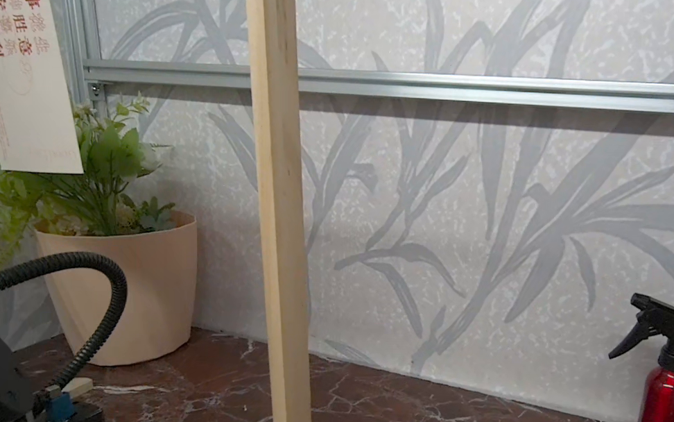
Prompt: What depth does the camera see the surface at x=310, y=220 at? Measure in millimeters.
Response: I'd say 770 mm.

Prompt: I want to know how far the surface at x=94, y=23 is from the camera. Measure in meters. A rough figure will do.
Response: 0.90 m.

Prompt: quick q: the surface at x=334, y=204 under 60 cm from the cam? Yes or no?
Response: No.

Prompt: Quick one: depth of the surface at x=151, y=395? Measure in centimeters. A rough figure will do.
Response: The camera is 65 cm from the surface at x=151, y=395.

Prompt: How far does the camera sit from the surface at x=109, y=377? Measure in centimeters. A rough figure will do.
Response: It's about 70 cm away.

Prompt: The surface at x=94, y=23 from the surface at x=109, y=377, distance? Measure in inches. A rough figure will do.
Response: About 21 in apart.

